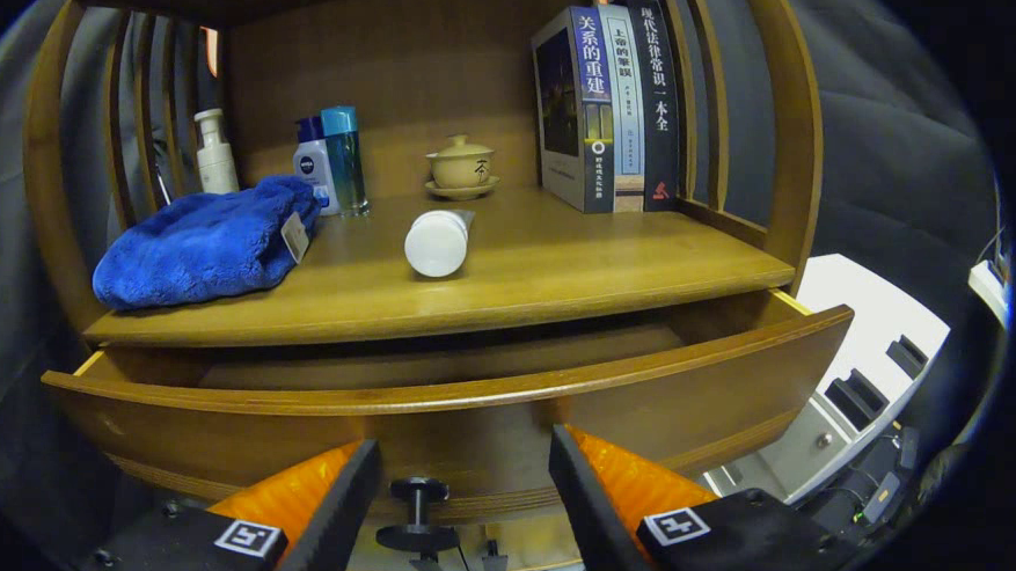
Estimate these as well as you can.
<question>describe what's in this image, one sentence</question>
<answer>A gripper with orange-lined fingers faces a wooden shelf unit with an open drawer, and on the shelf above are a blue towel, some bottles, a lidded tea bowl, a white-capped item lying down and a few upright books.</answer>
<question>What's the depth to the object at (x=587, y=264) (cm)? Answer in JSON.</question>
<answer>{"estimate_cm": 24.2}</answer>
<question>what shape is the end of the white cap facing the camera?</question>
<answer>It's round.</answer>
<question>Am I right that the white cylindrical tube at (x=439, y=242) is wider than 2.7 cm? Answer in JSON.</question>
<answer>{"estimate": true}</answer>
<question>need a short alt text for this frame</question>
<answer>Robot gripper in front of a wooden shelf with its drawer pulled open.</answer>
